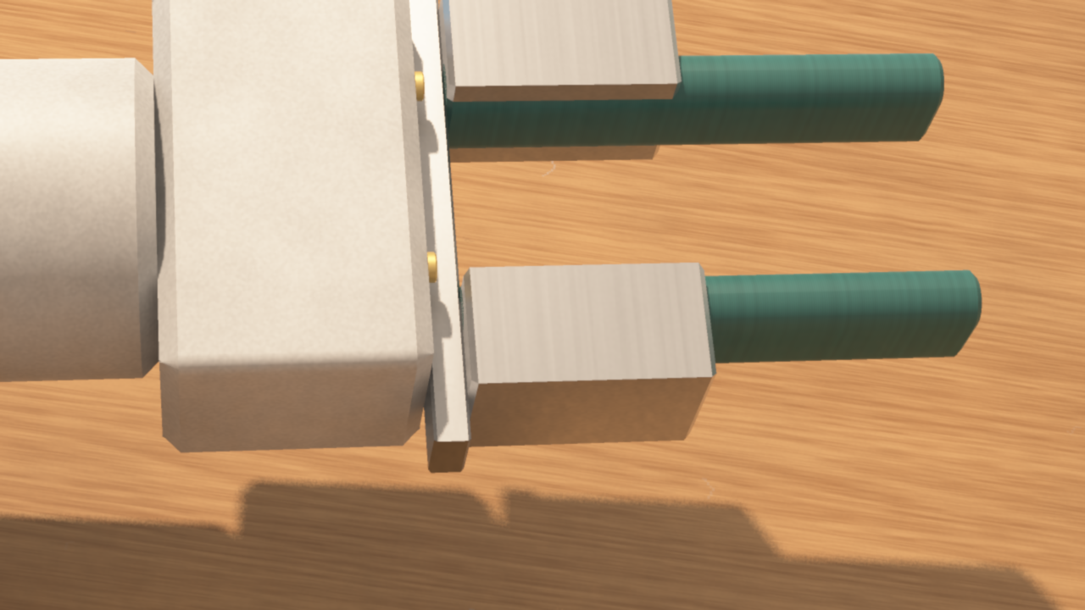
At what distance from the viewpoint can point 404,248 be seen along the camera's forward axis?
16.04 inches

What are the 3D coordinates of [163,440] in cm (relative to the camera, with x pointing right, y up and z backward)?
(-7.5, -2.7, -49.8)

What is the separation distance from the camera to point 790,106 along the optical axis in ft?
1.448

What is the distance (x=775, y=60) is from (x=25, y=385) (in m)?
0.168

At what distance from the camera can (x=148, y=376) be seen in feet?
1.681

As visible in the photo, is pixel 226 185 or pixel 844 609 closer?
pixel 226 185

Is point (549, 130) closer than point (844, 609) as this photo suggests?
Yes

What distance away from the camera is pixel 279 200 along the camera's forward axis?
0.409 meters

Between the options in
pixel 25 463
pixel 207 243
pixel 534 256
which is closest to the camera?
pixel 207 243

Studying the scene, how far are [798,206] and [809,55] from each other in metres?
0.155

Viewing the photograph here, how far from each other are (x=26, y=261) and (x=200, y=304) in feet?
0.091

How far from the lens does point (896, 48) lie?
25.99 inches

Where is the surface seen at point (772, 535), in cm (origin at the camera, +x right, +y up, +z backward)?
(4.6, -4.6, -50.5)

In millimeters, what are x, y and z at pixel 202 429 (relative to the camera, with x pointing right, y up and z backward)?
(-56, -21, -417)

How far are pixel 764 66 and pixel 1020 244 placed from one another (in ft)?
0.584

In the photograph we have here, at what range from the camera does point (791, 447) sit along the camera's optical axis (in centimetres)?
52.7

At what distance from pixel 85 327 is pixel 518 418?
0.072 m

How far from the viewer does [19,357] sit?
1.337ft

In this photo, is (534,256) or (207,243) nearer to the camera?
(207,243)

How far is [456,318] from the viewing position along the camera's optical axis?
0.416 m

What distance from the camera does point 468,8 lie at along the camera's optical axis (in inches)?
17.08

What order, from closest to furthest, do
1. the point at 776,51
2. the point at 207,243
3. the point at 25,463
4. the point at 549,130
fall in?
the point at 207,243
the point at 549,130
the point at 25,463
the point at 776,51

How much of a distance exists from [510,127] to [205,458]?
4.05 inches
